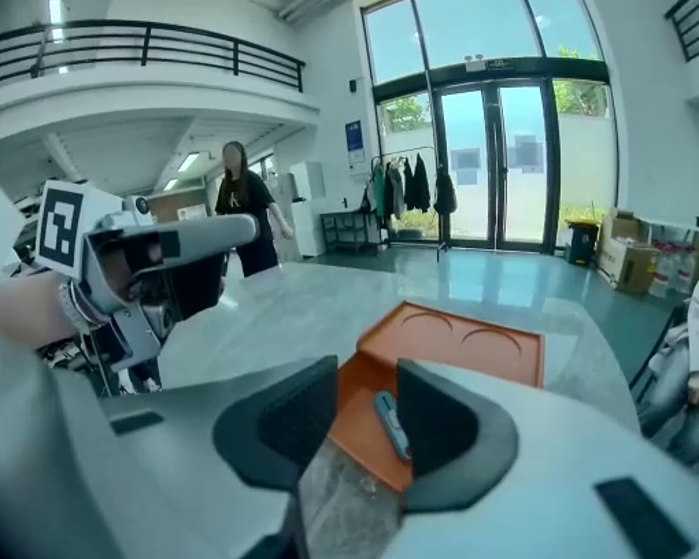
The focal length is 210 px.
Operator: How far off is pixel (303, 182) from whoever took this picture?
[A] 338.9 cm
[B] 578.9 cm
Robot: [A]
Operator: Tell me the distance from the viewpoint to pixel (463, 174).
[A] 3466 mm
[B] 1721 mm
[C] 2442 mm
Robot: [C]
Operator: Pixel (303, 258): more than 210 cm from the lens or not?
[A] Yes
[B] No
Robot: [A]
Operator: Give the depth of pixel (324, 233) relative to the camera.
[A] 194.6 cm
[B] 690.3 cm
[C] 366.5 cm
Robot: [C]
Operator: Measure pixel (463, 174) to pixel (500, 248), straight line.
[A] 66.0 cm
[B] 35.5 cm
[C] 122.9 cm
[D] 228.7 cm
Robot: [C]
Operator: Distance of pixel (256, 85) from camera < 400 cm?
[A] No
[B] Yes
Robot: [B]
